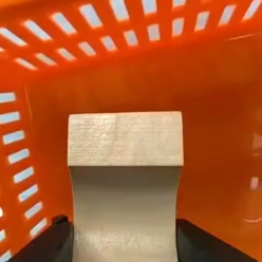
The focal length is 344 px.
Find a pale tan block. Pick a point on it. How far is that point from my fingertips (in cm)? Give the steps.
Where the fingertips would meet: pixel (123, 233), depth ≈ 11.0 cm
Pale tan block: pixel (127, 223), depth ≈ 9.3 cm
Ahead = object depth - fingertip depth = 9.3 - 11.0 = -1.7 cm
Right of the fingertips ≈ -0.1 cm
Down from the fingertips ≈ -0.6 cm
Distance = √(ahead² + right² + down²) = √((-1.7)² + (-0.1)² + (-0.6)²) = 1.8 cm
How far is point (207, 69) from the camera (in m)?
0.12
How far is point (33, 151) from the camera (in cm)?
13.5
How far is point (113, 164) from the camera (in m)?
0.09
